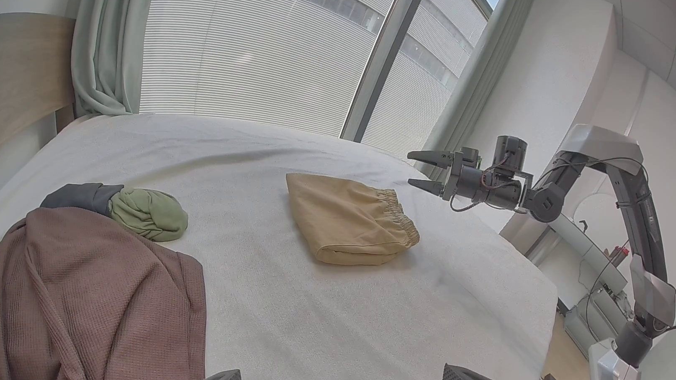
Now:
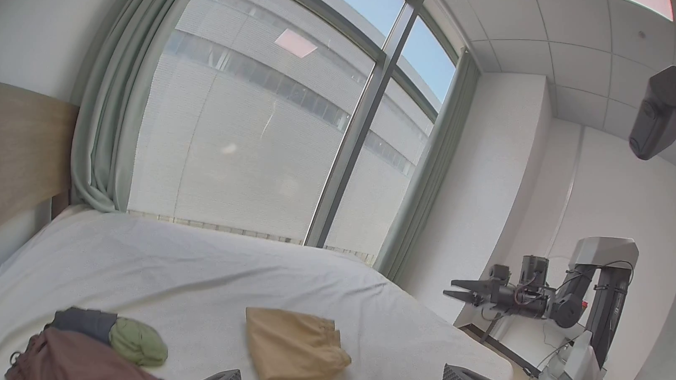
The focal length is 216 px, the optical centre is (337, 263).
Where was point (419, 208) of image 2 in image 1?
[468, 110]
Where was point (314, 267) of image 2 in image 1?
[354, 156]
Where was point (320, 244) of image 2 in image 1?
[356, 142]
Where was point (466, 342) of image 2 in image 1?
[516, 254]
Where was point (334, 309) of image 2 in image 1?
hidden
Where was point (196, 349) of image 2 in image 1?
[225, 218]
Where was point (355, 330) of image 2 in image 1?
[411, 216]
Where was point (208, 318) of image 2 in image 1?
[239, 188]
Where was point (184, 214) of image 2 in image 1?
[203, 107]
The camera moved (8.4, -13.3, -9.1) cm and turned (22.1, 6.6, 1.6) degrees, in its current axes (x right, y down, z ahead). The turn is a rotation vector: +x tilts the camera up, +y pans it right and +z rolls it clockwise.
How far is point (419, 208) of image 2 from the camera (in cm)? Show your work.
In image 1: (468, 110)
Lens distortion: too large to triangulate
Depth by eye ≈ 204.3 cm
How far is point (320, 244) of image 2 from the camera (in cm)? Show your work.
In image 1: (356, 142)
Lens distortion: too large to triangulate
Depth by eye ≈ 168.1 cm
